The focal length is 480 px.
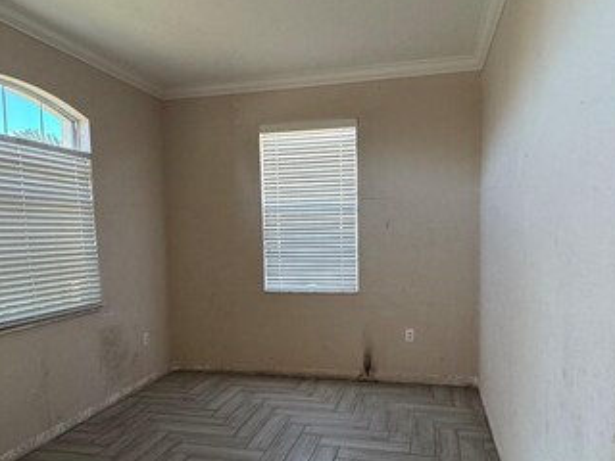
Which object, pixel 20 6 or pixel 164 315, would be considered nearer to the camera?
pixel 20 6

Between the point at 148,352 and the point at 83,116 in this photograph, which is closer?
the point at 83,116

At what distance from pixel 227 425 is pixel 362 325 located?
59.9 inches

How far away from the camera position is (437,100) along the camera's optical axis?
4.06 metres

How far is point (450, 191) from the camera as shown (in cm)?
402

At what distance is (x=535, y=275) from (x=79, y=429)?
9.97ft

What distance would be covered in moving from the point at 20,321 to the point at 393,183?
2.95 m

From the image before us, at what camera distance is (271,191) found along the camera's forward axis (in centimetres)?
442

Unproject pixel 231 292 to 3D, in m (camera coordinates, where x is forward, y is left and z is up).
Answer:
(4.49, 0.72, -0.62)

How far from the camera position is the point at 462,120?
4008mm

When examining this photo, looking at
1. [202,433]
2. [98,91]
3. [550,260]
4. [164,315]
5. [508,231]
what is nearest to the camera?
[550,260]

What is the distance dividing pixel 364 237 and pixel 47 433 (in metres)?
2.80

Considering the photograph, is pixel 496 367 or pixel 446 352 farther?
pixel 446 352

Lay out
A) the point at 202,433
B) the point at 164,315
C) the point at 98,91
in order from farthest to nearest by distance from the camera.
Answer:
1. the point at 164,315
2. the point at 98,91
3. the point at 202,433

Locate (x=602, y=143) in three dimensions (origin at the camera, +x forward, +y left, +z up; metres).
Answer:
(1.20, -0.71, 0.20)

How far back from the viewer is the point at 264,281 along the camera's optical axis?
175 inches

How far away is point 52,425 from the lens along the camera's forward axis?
3.04 m

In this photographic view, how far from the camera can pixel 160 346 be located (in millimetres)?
4387

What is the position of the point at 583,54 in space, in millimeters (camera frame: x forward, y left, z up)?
(1381, -754, 467)

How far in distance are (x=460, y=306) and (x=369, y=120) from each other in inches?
68.7

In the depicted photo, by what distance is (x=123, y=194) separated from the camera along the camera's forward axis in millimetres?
3990

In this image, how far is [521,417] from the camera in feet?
6.94

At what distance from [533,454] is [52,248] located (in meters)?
3.05
